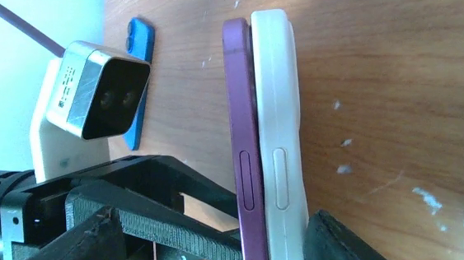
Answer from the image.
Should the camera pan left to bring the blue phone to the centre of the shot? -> yes
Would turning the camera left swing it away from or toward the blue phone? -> toward
